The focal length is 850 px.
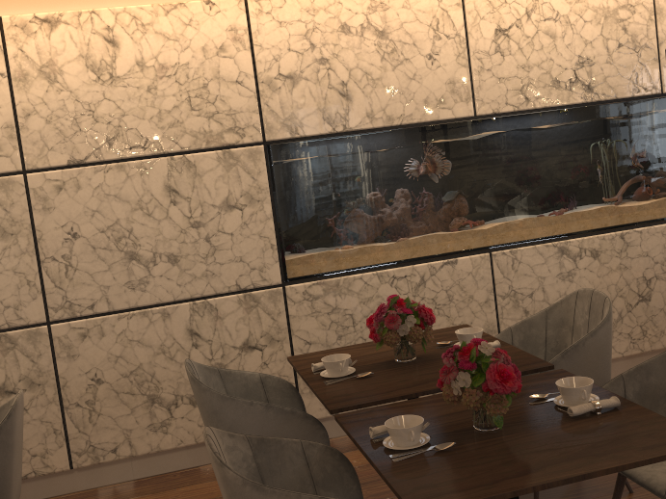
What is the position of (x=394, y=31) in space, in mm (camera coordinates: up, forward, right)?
(1230, 4757, 347)

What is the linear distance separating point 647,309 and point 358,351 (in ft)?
7.56

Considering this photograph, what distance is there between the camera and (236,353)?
4726 millimetres

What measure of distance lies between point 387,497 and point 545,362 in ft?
3.74

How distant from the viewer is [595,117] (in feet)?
16.7

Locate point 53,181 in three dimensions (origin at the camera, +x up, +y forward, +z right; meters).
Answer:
(0.35, 4.42, -1.44)

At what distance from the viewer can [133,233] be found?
4.54m

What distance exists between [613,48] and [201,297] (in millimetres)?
2849

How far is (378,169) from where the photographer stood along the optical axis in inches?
190

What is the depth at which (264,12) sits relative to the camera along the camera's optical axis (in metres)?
4.58

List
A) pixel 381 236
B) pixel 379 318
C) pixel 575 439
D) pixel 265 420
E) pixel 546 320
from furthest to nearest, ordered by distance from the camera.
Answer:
1. pixel 381 236
2. pixel 546 320
3. pixel 379 318
4. pixel 265 420
5. pixel 575 439

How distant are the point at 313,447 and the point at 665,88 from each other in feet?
11.6

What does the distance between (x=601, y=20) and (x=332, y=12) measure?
166 cm

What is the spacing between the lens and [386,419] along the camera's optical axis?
2.93 metres

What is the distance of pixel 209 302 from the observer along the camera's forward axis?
467 centimetres

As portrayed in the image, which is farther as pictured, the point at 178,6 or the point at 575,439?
the point at 178,6

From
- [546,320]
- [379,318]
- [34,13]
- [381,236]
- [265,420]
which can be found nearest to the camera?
[265,420]

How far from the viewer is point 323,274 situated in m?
4.81

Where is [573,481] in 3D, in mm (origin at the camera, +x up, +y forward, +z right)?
(-615, 2274, 640)

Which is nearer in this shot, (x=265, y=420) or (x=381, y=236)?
(x=265, y=420)

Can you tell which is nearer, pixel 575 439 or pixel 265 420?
pixel 575 439

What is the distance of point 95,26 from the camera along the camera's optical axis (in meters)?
4.40

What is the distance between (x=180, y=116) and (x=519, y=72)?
1.97m
